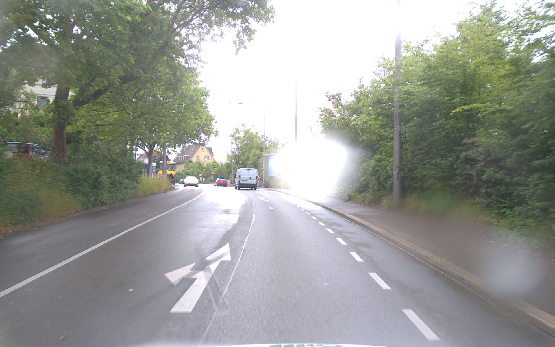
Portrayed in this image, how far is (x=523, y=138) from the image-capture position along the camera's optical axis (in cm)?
980

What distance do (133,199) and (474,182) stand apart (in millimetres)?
18161

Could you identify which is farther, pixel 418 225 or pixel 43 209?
pixel 43 209

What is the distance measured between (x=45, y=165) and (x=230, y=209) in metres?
7.35

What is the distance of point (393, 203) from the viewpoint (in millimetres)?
18064

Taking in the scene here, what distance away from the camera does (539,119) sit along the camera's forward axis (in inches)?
320

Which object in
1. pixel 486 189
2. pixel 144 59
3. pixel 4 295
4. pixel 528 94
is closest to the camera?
pixel 4 295

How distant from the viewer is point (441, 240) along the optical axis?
1004cm

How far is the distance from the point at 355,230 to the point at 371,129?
11515 mm

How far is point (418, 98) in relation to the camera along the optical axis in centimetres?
1620

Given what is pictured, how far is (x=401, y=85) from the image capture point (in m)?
17.8

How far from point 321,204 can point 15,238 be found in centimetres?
1443

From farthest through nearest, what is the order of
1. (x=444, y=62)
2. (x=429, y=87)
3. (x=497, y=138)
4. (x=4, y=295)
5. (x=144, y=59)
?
(x=144, y=59) → (x=444, y=62) → (x=429, y=87) → (x=497, y=138) → (x=4, y=295)

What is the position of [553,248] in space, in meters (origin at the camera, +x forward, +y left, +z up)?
(7.93, -4.60, -1.26)

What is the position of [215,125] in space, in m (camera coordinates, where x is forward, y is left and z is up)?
(46.94, 6.71, 4.37)

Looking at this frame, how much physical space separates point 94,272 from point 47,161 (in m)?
13.6

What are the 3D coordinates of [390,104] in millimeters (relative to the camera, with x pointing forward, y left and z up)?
(18994, -4413, 2559)

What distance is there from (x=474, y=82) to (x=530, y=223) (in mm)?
5553

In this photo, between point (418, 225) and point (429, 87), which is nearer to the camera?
point (418, 225)

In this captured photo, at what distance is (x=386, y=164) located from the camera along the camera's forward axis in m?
20.5

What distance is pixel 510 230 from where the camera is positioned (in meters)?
9.45

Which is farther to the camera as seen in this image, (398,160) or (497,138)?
(398,160)

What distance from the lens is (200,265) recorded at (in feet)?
25.3
